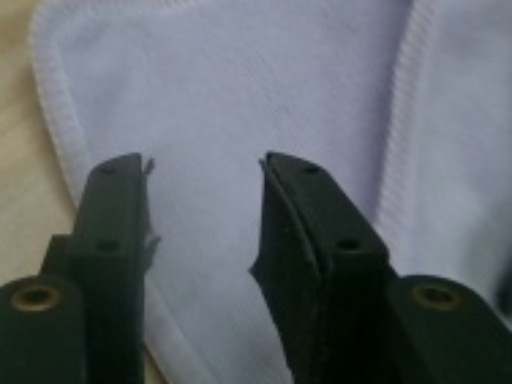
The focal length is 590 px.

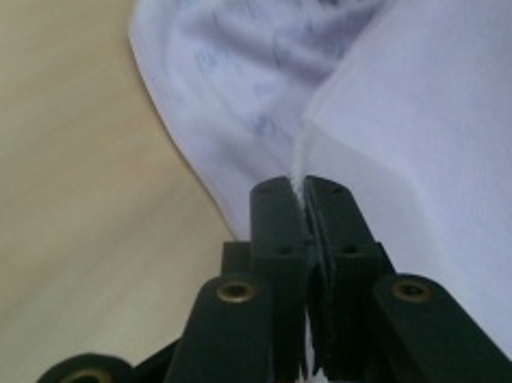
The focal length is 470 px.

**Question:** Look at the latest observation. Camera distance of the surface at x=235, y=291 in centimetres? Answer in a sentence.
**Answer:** I'd say 7.2 centimeters.

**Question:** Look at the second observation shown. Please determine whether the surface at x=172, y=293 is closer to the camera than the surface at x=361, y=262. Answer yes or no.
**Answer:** no

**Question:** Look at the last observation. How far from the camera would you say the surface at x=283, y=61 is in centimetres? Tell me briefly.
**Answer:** 28.2 centimeters, roughly.

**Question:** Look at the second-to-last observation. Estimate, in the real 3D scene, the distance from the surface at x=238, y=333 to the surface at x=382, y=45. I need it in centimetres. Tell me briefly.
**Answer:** Around 10.9 centimeters.

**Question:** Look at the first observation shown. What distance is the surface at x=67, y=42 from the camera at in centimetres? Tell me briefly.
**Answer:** Close to 12.7 centimeters.

